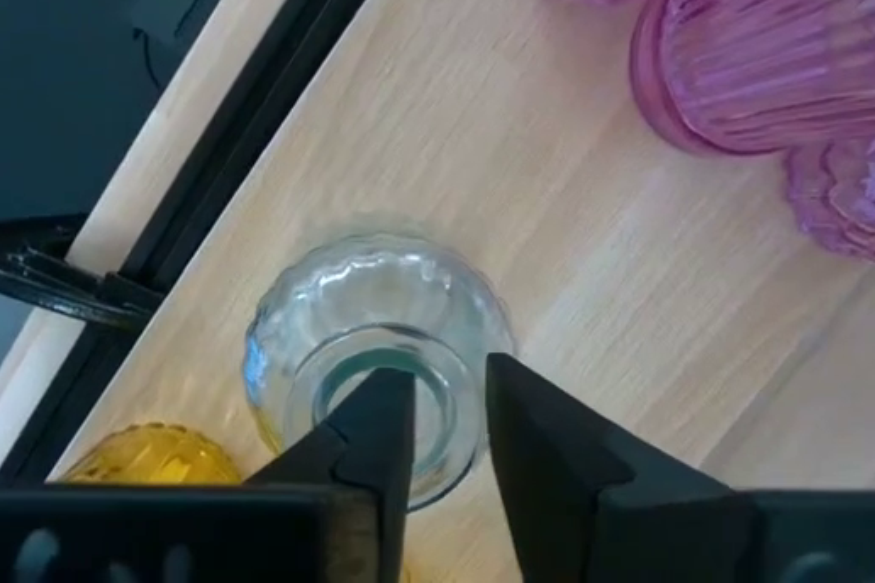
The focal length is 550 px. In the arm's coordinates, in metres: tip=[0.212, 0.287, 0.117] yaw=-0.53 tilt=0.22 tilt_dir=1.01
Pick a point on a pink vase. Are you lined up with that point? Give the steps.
Pink vase: at (789, 58)
Spot straight below the gripper: (435, 307)
Offset right in the image ≈ 0.074 m
Offset up in the image ≈ 0.067 m
Image right, in the arm's axes = (cos(yaw), sin(yaw)) = (cos(-0.53), sin(-0.53)) = (0.863, -0.506)
Image up, in the arm's axes = (-sin(yaw), cos(yaw)) = (0.506, 0.863)
Move = offset right × image right + offset up × image up = 0.074 × (0.863, -0.506) + 0.067 × (0.506, 0.863) = (0.098, 0.020) m
Goal = tip + move = (0.212, 0.287) + (0.098, 0.020) = (0.310, 0.307) m
Length of the move = √(0.098² + 0.020²) = 0.100 m
Lined up (within 0.02 m)? 0.100 ≥ 0.02, so no
